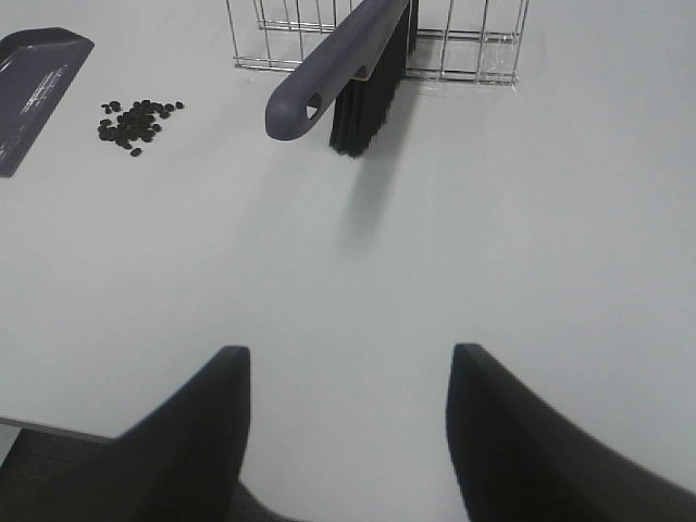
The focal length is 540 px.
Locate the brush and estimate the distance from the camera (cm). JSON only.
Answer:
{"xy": [336, 70], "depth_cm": 35.8}

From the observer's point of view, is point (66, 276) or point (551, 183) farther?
point (551, 183)

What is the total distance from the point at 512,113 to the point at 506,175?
0.087m

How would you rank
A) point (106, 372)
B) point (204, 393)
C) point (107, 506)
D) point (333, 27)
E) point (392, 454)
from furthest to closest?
point (333, 27), point (106, 372), point (392, 454), point (204, 393), point (107, 506)

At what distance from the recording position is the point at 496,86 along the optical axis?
558 millimetres

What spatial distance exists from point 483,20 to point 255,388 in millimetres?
446

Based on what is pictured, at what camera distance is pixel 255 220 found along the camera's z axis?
45.7cm

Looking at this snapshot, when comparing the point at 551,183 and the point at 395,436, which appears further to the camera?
the point at 551,183

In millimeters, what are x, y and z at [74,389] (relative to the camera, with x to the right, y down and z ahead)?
(-185, 100, 371)

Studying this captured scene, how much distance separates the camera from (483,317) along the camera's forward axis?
0.392 metres

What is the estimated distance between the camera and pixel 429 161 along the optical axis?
1.619ft

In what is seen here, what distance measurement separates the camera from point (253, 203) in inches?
18.48

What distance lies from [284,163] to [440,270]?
18.0cm

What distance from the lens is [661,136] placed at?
50.1 centimetres

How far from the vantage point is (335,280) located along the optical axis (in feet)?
1.368

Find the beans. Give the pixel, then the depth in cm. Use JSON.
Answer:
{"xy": [135, 121], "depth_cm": 54.3}

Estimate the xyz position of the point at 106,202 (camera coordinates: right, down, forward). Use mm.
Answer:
(-211, -34, 476)

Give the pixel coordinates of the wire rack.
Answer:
(477, 44)

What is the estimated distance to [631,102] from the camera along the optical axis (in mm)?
532

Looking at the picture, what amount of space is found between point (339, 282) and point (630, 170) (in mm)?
275
